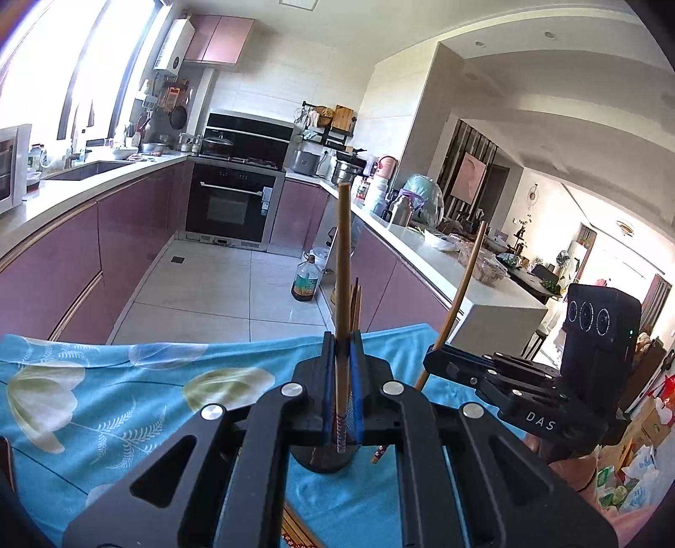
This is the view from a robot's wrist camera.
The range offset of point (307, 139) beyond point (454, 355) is 2.31 m.
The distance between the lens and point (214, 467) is 0.05 m.
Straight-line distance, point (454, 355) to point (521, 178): 5.21 m.
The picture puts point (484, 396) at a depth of 0.14 m.
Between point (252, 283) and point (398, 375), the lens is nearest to point (398, 375).
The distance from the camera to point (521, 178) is 3.76 m.
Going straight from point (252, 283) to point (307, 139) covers 1.63 m.
